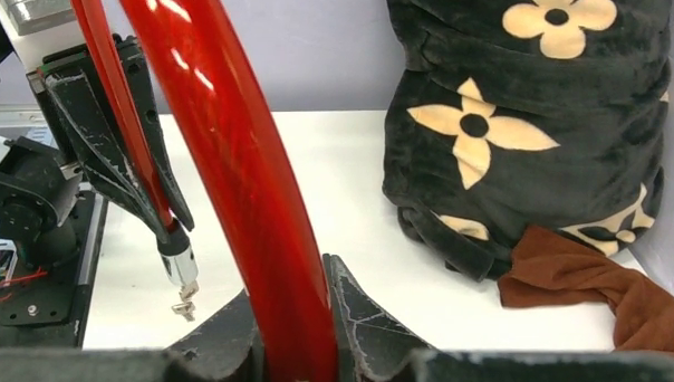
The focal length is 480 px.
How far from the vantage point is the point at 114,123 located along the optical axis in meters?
0.30

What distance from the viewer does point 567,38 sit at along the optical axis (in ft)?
1.83

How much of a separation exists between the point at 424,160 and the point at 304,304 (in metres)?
0.57

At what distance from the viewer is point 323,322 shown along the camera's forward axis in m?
0.08

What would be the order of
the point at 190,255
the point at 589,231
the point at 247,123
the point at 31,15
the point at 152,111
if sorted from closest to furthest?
the point at 247,123 → the point at 31,15 → the point at 152,111 → the point at 190,255 → the point at 589,231

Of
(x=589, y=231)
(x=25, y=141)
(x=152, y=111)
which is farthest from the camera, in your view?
(x=589, y=231)

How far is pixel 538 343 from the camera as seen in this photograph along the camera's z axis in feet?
1.84

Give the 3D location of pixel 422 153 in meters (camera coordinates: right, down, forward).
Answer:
(0.110, -0.048, 0.638)

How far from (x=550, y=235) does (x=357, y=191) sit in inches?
10.16

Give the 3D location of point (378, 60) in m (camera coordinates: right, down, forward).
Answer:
(0.069, -0.218, 0.827)

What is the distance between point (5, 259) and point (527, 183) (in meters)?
0.62

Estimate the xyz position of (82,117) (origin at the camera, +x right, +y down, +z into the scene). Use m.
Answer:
(-0.157, -0.045, 0.289)

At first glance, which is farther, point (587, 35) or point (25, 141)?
point (587, 35)

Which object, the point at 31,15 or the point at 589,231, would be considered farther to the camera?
the point at 589,231

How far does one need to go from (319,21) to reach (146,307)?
495 millimetres

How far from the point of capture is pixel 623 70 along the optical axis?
56.9 centimetres

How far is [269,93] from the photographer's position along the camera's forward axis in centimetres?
83.3

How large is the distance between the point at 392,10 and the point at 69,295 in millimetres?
540

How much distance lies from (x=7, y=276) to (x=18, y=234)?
0.09 metres

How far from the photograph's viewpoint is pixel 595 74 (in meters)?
0.56

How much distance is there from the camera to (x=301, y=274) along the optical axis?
0.249 ft

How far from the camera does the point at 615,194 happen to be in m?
0.61

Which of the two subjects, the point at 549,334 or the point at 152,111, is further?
the point at 549,334
